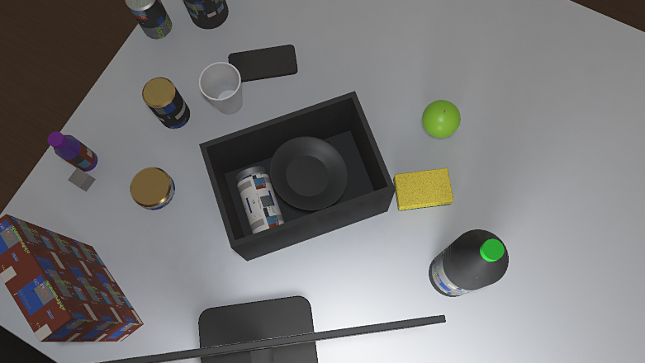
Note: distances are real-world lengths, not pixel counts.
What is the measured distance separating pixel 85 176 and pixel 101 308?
1.073 feet

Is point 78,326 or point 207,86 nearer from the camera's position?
point 78,326

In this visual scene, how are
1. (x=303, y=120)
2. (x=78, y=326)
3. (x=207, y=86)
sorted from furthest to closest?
(x=207, y=86) > (x=303, y=120) > (x=78, y=326)

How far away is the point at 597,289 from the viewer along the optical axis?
1.076 meters

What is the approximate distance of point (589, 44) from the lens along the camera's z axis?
1.218 meters

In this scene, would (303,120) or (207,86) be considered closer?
(303,120)

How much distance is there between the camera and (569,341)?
105.2 centimetres

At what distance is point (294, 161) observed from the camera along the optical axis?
1066 millimetres

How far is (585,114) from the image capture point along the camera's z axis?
1174 millimetres

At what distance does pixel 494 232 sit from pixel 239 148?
1.732 ft

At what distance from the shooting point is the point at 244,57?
1.226m

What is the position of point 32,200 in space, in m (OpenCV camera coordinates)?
(-0.608, 0.039, 1.159)

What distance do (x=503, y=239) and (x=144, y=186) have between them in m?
0.726

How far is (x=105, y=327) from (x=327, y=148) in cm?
50.6

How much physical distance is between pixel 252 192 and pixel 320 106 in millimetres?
217

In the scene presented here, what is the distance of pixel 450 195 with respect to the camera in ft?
3.619

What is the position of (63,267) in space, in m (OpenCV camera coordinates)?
(-0.420, 0.139, 0.896)

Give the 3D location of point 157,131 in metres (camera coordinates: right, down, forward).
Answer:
(-0.356, -0.108, 1.193)

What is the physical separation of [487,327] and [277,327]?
0.400m

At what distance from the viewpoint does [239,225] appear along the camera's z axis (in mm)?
1095

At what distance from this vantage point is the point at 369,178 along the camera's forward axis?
3.755ft

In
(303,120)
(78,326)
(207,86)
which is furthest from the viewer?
(207,86)
